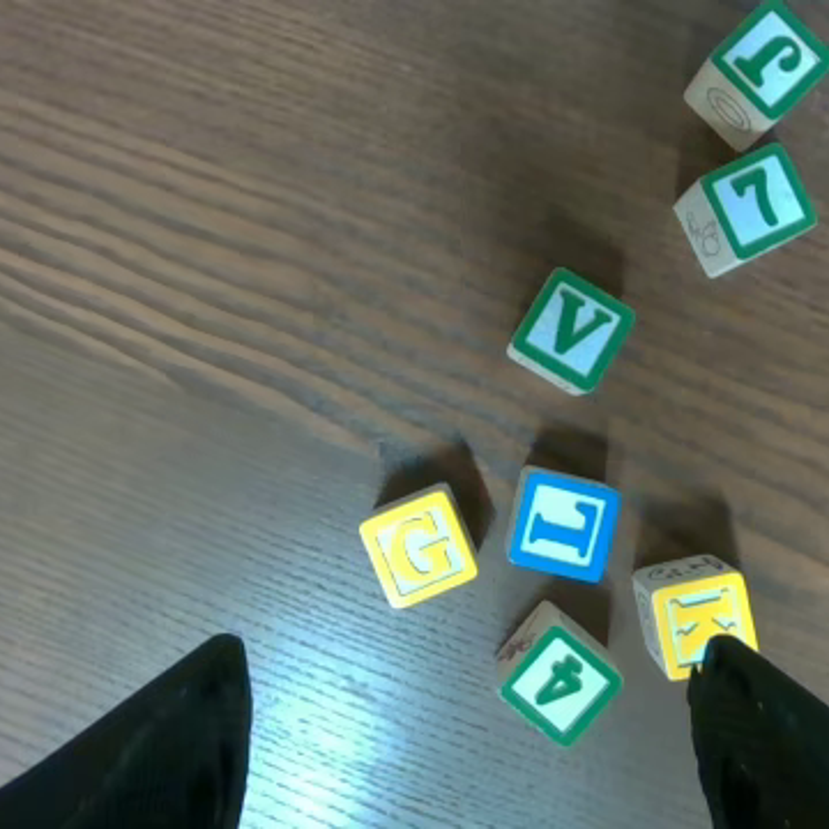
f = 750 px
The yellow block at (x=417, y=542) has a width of 3.1 centimetres.
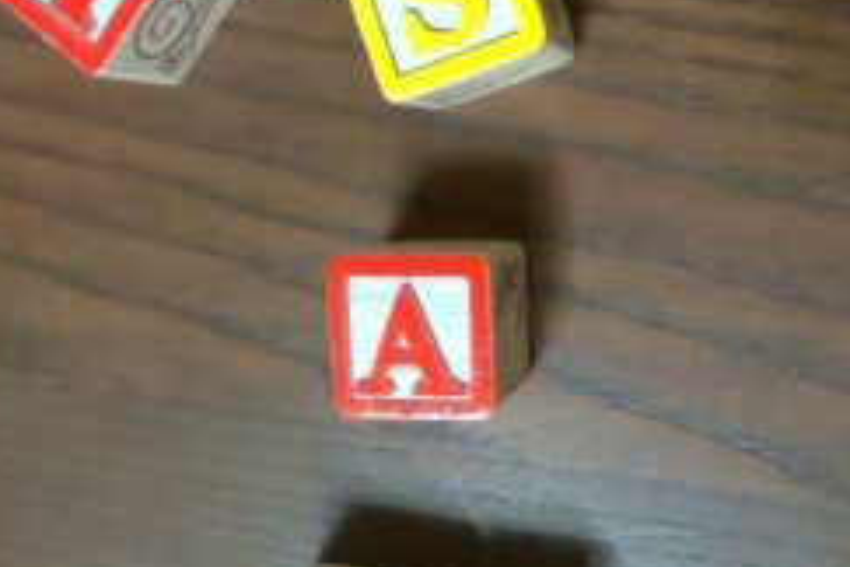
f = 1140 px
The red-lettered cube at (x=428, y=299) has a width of 3.5 centimetres.
